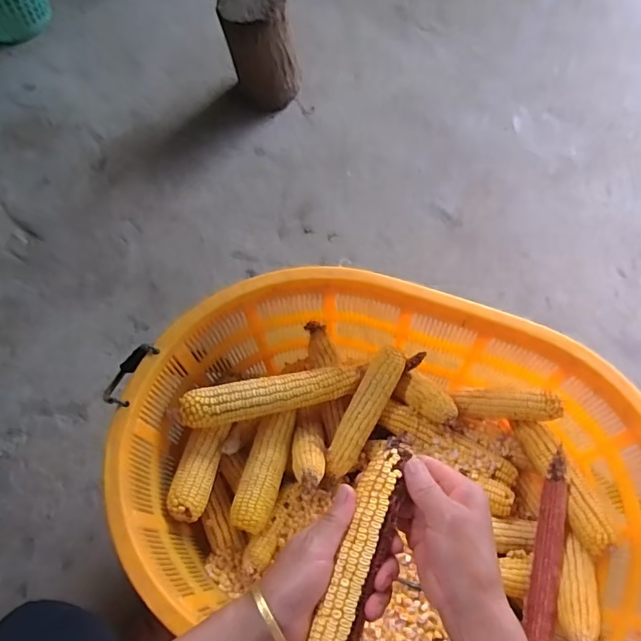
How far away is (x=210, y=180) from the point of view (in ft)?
3.842

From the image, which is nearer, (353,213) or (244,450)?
(244,450)

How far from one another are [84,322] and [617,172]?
4.042 feet

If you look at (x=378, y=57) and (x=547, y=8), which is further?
(x=547, y=8)

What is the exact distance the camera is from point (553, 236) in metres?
1.091

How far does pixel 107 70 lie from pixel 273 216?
0.691 meters

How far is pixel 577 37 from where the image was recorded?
4.788ft

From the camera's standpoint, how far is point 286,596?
31.9 centimetres

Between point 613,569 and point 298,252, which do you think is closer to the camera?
point 613,569

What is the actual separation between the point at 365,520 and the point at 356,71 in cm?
124.7

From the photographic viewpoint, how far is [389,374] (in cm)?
65.6

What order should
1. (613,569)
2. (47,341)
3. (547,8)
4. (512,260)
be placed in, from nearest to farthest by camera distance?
(613,569), (47,341), (512,260), (547,8)

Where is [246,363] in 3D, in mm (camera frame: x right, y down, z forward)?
(-109, 73, 731)

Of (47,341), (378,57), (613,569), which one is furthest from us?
(378,57)

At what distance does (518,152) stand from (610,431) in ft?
2.739

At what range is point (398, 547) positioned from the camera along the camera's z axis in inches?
13.97

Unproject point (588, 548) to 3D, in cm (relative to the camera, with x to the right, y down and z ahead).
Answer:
(33.2, 28.6, 56.2)

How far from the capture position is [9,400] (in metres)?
0.924

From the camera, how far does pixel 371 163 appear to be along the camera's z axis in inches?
46.60

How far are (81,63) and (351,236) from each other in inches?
36.62

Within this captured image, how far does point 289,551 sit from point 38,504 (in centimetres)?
68.0

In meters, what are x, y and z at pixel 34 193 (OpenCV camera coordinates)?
(-0.639, -0.266, 1.170)

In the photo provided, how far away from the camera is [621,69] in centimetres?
140.3
